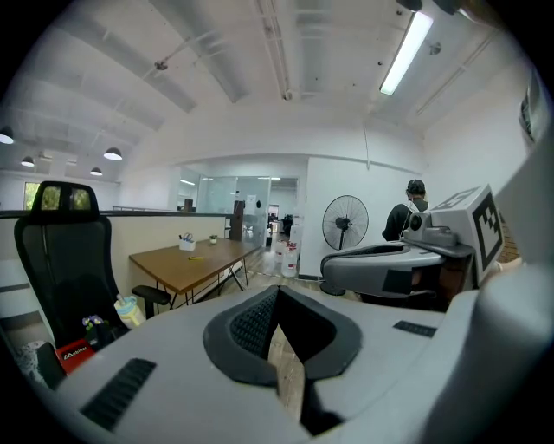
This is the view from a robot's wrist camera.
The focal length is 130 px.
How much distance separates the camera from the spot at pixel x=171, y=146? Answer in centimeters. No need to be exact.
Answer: Maybe 261 cm.
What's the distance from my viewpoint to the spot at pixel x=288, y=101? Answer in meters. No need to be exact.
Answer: Estimated at 2.07 m.
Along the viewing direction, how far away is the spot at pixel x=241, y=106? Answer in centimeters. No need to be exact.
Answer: Its depth is about 224 cm.
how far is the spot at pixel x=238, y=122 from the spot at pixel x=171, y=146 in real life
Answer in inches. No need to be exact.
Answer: I get 80 in.
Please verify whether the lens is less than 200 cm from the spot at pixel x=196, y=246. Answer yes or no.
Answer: yes
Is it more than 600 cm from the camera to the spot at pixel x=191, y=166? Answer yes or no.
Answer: no
